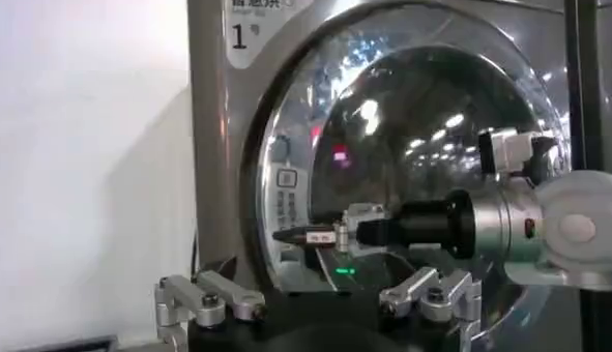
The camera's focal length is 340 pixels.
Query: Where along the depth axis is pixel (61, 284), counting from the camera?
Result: roughly 87.5cm
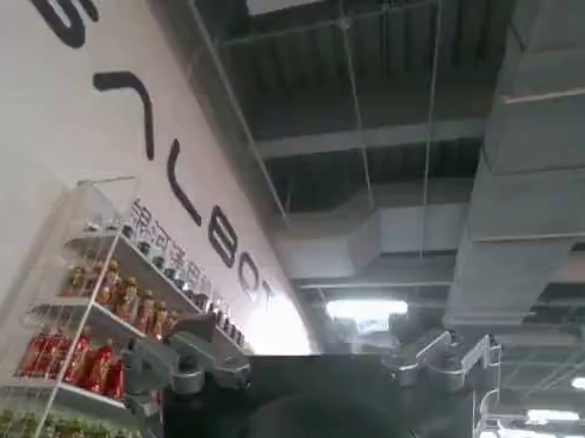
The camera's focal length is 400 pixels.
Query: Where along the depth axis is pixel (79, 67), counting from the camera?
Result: roughly 219.7cm
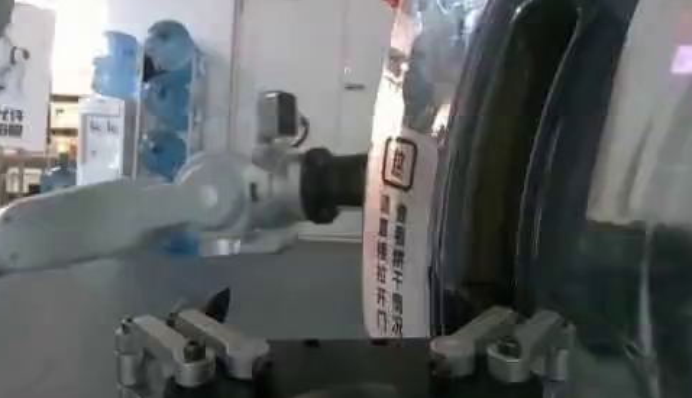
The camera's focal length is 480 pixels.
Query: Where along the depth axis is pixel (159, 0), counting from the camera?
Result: roughly 277.4cm
